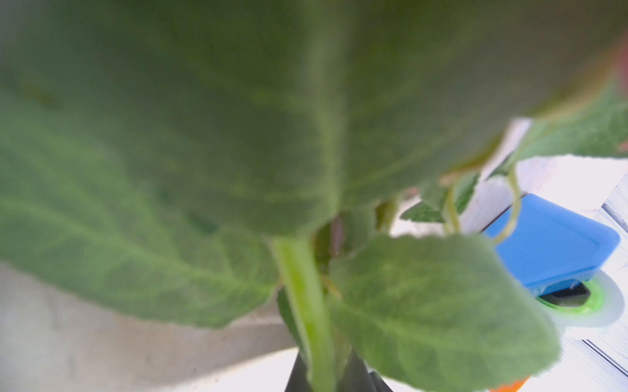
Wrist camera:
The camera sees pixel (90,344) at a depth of 4.9 centimetres.
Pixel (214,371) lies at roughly 7.0 centimetres from the camera.
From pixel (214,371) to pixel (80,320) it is 4.0 centimetres.
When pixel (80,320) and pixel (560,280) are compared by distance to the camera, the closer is pixel (80,320).
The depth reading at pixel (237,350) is 7.1 centimetres.
